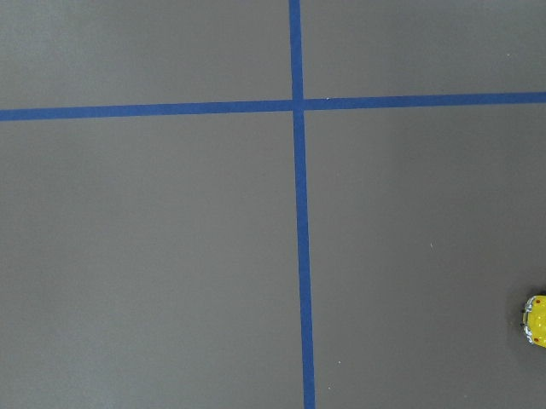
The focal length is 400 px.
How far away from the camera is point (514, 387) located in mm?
358

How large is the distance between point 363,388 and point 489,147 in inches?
9.72

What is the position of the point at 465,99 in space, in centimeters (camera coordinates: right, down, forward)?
(17.4, -9.7, 35.7)

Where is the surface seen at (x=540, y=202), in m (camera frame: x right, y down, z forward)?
(0.242, -0.003, 0.357)

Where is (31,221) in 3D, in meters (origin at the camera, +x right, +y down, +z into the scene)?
(-0.220, 0.014, 0.360)

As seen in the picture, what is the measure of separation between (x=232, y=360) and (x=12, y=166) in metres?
0.267

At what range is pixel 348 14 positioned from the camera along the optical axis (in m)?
0.357

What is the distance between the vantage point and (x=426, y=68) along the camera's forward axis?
0.357m

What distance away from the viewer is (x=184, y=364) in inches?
14.19

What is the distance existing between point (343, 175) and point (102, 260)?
232mm

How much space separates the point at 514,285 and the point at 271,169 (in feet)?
0.802

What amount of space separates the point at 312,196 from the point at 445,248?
12.9 centimetres

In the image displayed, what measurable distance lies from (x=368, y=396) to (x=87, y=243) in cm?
29.1

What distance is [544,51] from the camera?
357 millimetres

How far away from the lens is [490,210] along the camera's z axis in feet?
1.173

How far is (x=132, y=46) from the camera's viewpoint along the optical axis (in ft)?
1.179

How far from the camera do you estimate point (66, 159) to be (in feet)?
1.181

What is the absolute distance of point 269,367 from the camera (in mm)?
360
